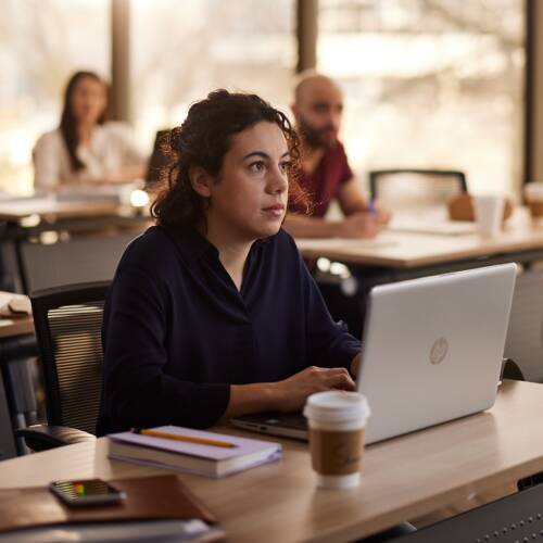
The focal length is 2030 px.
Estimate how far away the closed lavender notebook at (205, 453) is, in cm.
307.5
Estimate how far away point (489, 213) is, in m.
7.92
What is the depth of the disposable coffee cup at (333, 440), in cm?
285.2
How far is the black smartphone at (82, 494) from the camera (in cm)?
269.5
